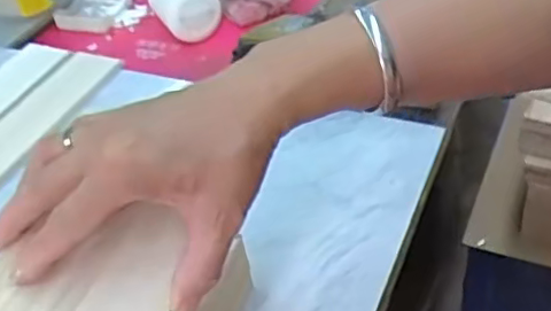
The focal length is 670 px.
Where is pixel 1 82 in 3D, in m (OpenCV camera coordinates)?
(-0.288, -0.077, 0.718)

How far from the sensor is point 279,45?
361mm

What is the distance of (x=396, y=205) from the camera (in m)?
0.529

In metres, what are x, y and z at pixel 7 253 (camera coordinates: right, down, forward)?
(-0.143, 0.052, 0.367)

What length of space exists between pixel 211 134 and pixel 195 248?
59 millimetres

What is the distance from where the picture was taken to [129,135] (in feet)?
1.085

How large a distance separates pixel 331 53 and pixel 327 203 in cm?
21.4

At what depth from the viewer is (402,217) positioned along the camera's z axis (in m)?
0.518

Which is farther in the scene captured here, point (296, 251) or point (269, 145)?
point (296, 251)

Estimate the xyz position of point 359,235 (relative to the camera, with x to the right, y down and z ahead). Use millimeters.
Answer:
(64, 61, 511)

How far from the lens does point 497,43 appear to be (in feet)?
1.170

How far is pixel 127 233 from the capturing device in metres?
0.365

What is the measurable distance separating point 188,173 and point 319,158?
0.255 m

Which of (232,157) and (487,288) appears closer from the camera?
(232,157)

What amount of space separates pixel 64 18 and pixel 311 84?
0.580 metres

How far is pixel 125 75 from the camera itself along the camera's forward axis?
70.9 centimetres

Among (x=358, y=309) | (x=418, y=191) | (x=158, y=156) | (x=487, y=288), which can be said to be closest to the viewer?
(x=158, y=156)

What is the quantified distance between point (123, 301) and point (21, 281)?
0.053m

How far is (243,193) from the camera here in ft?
1.131

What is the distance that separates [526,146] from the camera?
29.11 inches

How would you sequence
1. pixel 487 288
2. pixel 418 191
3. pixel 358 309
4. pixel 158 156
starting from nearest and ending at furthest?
pixel 158 156
pixel 358 309
pixel 418 191
pixel 487 288

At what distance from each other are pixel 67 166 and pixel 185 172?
0.065 m

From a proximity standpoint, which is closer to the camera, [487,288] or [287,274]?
[287,274]
